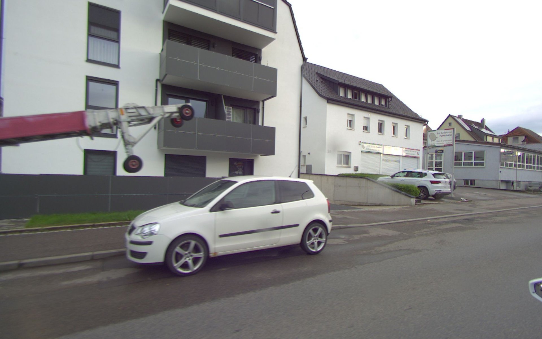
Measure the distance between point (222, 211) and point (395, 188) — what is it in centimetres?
1199

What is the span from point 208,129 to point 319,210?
782 cm

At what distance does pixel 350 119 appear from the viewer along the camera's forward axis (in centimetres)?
2540

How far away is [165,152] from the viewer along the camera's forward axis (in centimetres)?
1257

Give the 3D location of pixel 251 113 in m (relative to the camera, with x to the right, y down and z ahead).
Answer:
(-1.15, -3.03, 14.99)

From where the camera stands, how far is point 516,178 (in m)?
32.2

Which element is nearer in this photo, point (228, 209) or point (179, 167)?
point (228, 209)

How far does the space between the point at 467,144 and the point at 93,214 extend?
35.6 metres

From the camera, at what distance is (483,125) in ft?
191

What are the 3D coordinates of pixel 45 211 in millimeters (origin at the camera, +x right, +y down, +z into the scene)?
(-6170, 1039, 7519)

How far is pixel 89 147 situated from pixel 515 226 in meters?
15.0

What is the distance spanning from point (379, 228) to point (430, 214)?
4.05m

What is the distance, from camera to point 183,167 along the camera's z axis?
515 inches

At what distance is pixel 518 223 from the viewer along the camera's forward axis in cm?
896

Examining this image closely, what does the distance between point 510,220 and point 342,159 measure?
52.4 feet

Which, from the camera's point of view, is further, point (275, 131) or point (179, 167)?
point (275, 131)

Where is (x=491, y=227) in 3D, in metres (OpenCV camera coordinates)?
(6.44, 1.58, 8.19)

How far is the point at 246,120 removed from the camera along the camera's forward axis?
14778mm

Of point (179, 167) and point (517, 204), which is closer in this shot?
point (179, 167)

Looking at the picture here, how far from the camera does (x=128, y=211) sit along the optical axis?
8.17 metres

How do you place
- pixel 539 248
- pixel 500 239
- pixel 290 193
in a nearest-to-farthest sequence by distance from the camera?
pixel 290 193 → pixel 539 248 → pixel 500 239

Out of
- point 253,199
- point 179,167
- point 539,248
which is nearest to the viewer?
point 253,199

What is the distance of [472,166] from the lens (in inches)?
1214
